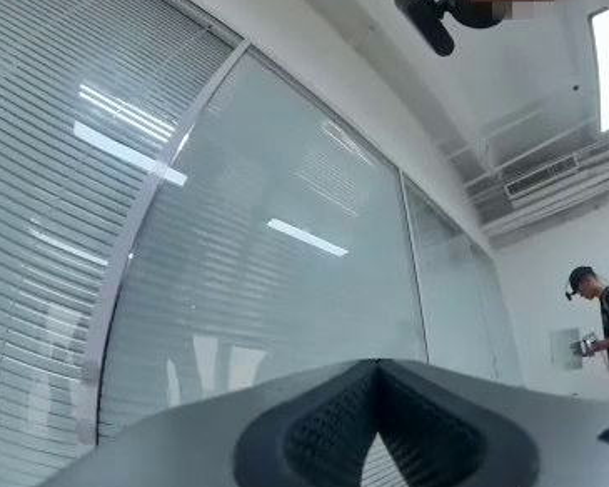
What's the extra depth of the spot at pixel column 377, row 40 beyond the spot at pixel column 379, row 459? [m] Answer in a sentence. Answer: How much farther the spot at pixel column 377, row 40 is than the spot at pixel column 379, row 459 from the camera: 1.19 m.
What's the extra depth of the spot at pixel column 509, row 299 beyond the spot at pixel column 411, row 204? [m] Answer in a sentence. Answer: How much farther the spot at pixel column 509, row 299 is than the spot at pixel column 411, row 204 from the camera: 0.97 m.
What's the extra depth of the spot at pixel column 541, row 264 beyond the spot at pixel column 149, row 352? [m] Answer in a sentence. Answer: How much farther the spot at pixel column 541, row 264 is than the spot at pixel column 149, row 352 from the camera: 1.80 m.
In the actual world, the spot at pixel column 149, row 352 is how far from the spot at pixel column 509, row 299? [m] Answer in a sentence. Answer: The distance from the spot at pixel column 149, row 352 to the spot at pixel column 509, row 299 is 3.47 m.
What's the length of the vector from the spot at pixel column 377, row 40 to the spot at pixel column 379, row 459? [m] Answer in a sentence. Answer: The vector from the spot at pixel column 377, row 40 to the spot at pixel column 379, row 459 has a length of 2.83 m.
